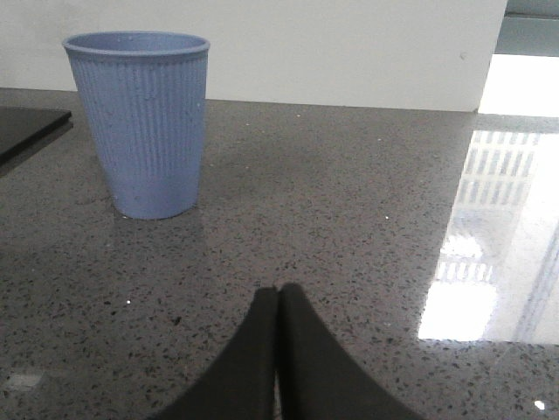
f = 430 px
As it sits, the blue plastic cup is 10.7 centimeters tall.
